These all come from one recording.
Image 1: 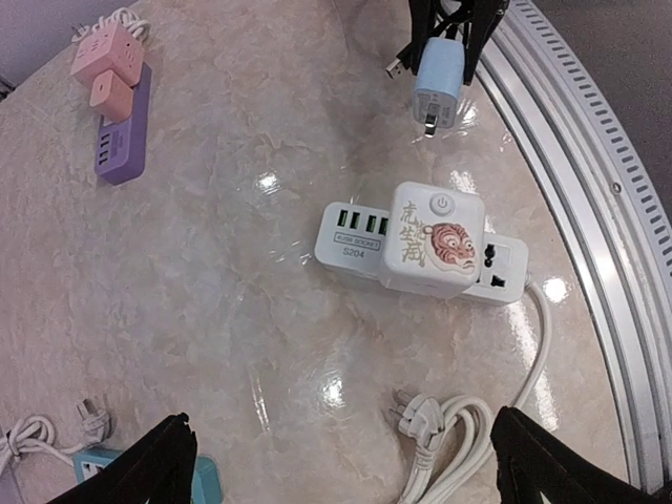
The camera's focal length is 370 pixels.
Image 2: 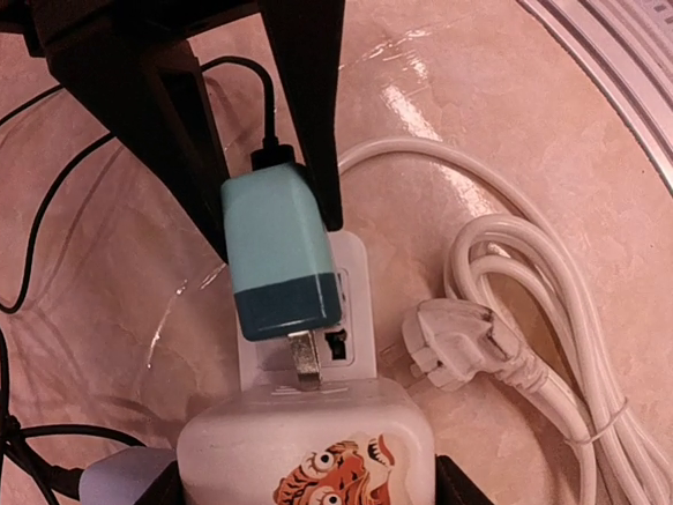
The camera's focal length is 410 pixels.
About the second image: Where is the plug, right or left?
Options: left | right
right
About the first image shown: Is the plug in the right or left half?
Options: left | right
right
